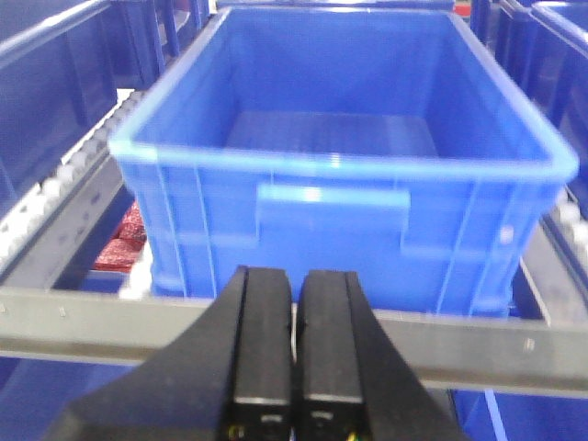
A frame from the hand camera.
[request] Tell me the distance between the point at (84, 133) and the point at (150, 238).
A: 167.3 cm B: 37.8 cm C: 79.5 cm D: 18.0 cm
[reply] B
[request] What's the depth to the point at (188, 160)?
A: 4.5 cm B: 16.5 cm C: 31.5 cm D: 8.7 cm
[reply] C
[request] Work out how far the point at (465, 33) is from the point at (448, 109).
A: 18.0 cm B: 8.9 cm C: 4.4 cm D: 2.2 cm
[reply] B
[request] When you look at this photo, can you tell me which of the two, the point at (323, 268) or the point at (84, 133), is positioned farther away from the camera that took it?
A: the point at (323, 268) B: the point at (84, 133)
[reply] B
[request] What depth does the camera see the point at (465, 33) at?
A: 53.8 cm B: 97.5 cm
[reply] A
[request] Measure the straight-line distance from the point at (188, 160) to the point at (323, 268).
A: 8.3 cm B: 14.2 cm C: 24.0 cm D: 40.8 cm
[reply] B
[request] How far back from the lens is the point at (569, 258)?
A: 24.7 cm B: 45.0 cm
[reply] B
